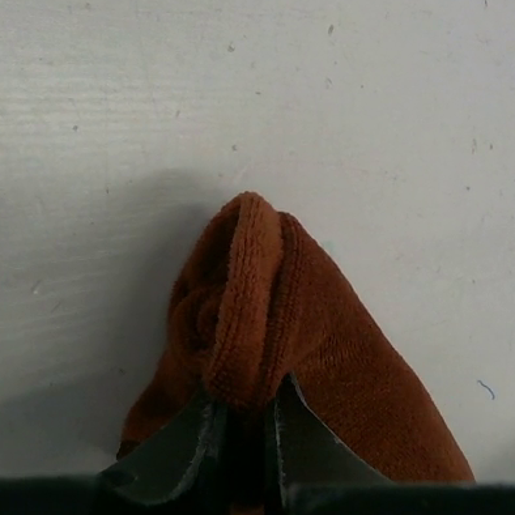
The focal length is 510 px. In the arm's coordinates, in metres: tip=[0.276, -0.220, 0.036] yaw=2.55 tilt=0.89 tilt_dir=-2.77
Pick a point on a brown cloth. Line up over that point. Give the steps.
Brown cloth: at (263, 307)
Going straight down, the gripper lands at: (209, 347)
Gap right in the image ≈ -0.012 m, ignoring height (the point only appears right of the landing spot because of the viewpoint)
Gap up in the image ≈ 0.023 m
Image right, in the arm's axes = (cos(yaw), sin(yaw)) = (cos(2.55), sin(2.55)) = (-0.830, 0.558)
Image up, in the arm's axes = (-sin(yaw), cos(yaw)) = (-0.558, -0.830)
Move = gap right × image right + gap up × image up = -0.012 × (-0.830, 0.558) + 0.023 × (-0.558, -0.830) = (-0.003, -0.026) m
New position = tip + move = (0.276, -0.220) + (-0.003, -0.026) = (0.273, -0.246) m
Distance to move = √((-0.003)² + (-0.026)²) = 0.026 m
Already lined up (within 0.02 m)? 0.026 ≥ 0.02, so no
